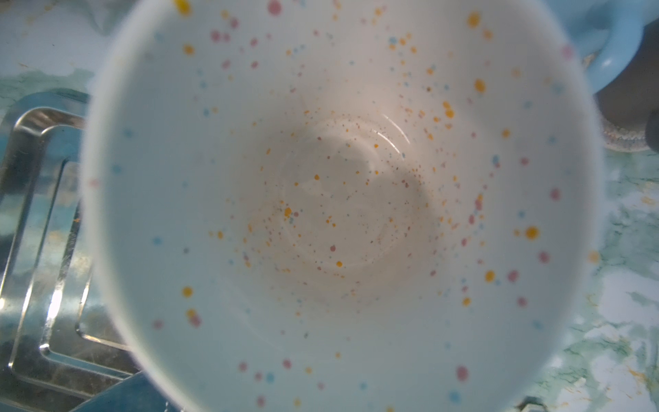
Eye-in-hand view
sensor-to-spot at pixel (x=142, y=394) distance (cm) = 15.8
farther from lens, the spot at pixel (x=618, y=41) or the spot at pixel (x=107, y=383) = spot at pixel (x=107, y=383)
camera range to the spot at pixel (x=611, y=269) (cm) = 20.0
